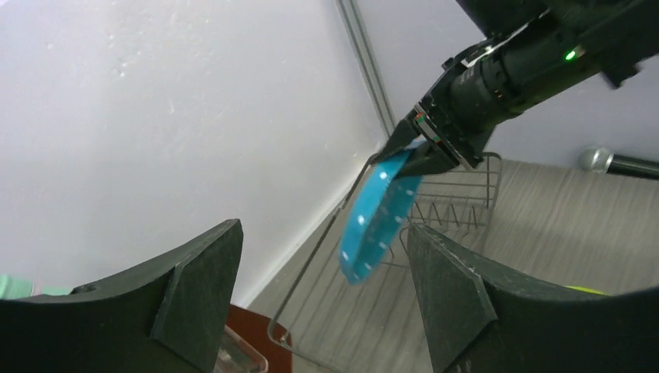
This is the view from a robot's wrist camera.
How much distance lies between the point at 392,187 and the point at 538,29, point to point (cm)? 22.5 cm
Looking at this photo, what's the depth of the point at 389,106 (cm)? 85.7 cm
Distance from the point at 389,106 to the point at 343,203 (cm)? 27.9 cm
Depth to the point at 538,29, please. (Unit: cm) 23.2 cm
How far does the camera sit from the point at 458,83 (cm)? 28.9 cm
